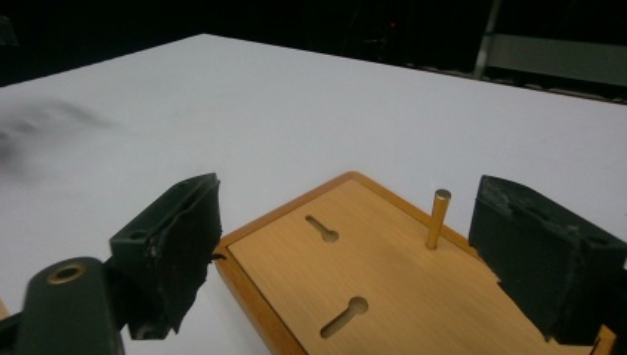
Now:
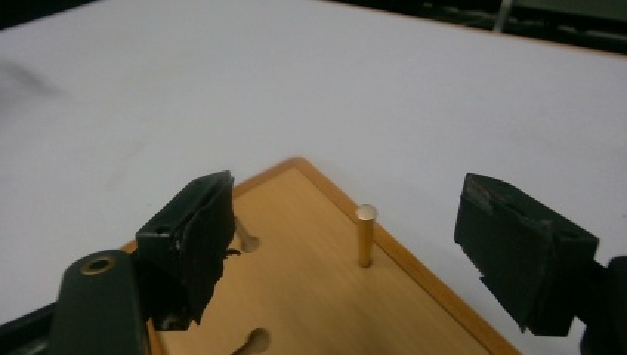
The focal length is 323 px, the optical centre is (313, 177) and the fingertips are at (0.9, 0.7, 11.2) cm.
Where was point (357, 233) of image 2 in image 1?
[419, 224]
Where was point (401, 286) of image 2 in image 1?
[465, 262]
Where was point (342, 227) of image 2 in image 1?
[404, 221]
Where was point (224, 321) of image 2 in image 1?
[324, 292]
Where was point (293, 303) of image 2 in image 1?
[379, 277]
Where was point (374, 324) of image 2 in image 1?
[451, 290]
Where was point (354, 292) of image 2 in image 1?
[427, 267]
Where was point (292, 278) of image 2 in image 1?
[373, 260]
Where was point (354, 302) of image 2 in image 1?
[429, 274]
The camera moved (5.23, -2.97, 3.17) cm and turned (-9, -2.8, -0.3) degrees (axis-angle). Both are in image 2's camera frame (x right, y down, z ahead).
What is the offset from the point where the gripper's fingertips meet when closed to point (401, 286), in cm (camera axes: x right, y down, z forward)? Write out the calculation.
Same point in image 1: (465, 262)
Lens distortion: small
With the camera's turn undone = (465, 262) rotated by (9, 2.8, 0.3) degrees = (480, 212)
Parallax in x = 480 − 401 = 79 px
Pixels from centre = 480 − 313 = 167 px
Depth = (focal length × move right − pixels from centre × move ahead) ÷ parallax = (323 × 5.23 − 167 × 3.17) ÷ 79 = (1689.29 − 529.39) ÷ 79 = 1159.9 ÷ 79 = 14.7 cm
Right of the camera = (x − centre x) × depth ÷ focal length = (401 − 313) × 14.7 ÷ 323 = 4.0 cm
Down from the camera = (y − centre y) × depth ÷ focal length = (286 − 177) × 14.7 ÷ 323 = 5.0 cm
From the fingertips = (right, down, depth) − fingertips = (4.0, 5.0, 14.7) − (0.9, 0.7, 11.2) = (3.1, 4.3, 3.5) cm
If I closed now, would that point be between the fingertips? no
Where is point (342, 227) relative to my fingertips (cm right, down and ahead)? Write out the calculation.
Same point in image 1: (404, 221)
Lens distortion: small
With the camera's turn undone = (404, 221) rotated by (9, 2.8, 0.3) degrees = (420, 171)
Parallax in x = 420 − 342 = 78 px
Pixels from centre = 420 − 313 = 107 px
Depth = (focal length × move right − pixels from centre × move ahead) ÷ parallax = (323 × 5.23 − 107 × 3.17) ÷ 78 = (1689.29 − 339.19) ÷ 78 = 1350.1 ÷ 78 = 17.3 cm
Right of the camera = (x − centre x) × depth ÷ focal length = (342 − 313) × 17.3 ÷ 323 = 1.6 cm
Down from the camera = (y − centre y) × depth ÷ focal length = (227 − 177) × 17.3 ÷ 323 = 2.7 cm
From the fingertips = (right, down, depth) − fingertips = (1.6, 2.7, 17.3) − (0.9, 0.7, 11.2) = (0.7, 2.0, 6.1) cm
If I closed now, would that point be between the fingertips? no
